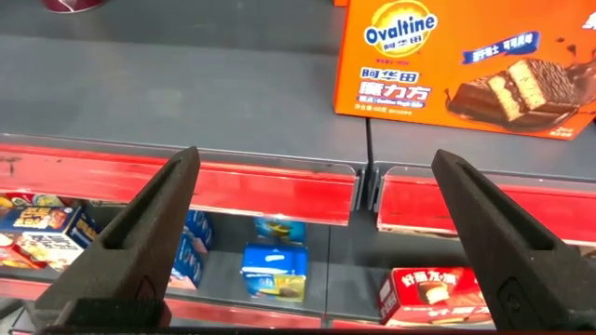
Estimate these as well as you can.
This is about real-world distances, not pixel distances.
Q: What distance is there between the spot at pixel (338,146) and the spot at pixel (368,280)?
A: It's about 0.436 metres.
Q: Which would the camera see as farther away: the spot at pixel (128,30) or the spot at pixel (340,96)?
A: It's the spot at pixel (128,30).
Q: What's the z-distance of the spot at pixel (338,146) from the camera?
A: About 0.223 metres from the camera.
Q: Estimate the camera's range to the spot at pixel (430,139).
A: 0.227 metres or so.
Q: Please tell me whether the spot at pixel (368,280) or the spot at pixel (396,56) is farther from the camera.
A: The spot at pixel (368,280) is further away.
